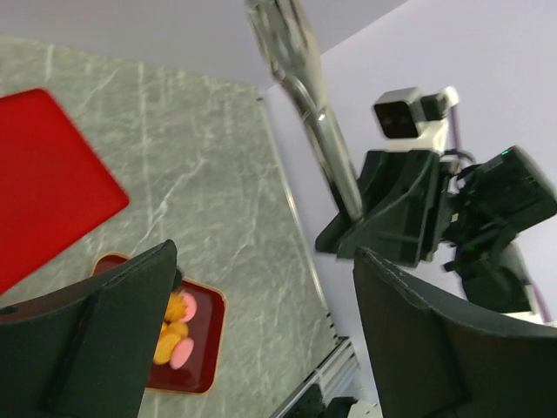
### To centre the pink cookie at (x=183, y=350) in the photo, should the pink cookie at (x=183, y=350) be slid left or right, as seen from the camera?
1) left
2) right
2

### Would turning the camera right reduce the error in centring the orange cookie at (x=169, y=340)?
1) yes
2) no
2

